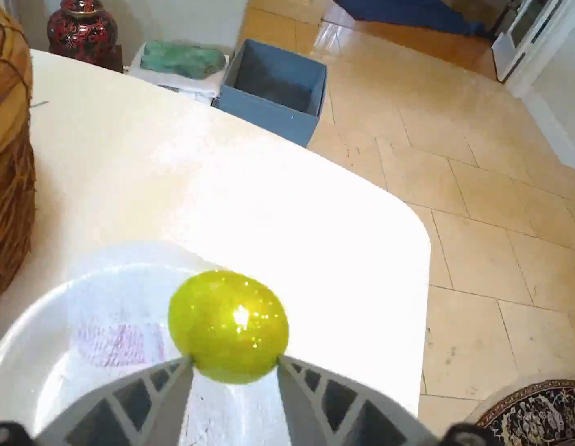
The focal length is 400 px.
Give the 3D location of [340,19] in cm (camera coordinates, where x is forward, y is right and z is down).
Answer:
(283.9, 39.3, -144.2)

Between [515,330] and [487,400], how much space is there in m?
0.350

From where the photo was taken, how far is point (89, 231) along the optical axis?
258 millimetres

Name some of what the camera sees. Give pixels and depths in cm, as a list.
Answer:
- glittery green easter egg (227, 326): 10.8 cm
- white bowl (16, 347): 15.4 cm

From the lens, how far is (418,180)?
1.842 metres

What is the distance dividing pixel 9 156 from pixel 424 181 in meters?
1.858

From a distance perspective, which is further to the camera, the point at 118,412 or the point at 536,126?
the point at 536,126

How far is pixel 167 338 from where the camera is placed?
0.696ft

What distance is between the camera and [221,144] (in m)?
0.356

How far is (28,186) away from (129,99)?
0.583 ft

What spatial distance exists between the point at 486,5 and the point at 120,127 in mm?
4615

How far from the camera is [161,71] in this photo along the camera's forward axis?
1206 mm

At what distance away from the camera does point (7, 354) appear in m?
0.148

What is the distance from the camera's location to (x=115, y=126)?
1.082 ft

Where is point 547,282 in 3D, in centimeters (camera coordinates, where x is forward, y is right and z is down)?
(168.2, 112.7, 24.4)

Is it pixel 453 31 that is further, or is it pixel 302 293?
pixel 453 31

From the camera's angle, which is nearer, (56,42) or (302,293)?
(302,293)

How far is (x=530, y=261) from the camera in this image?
1733 mm
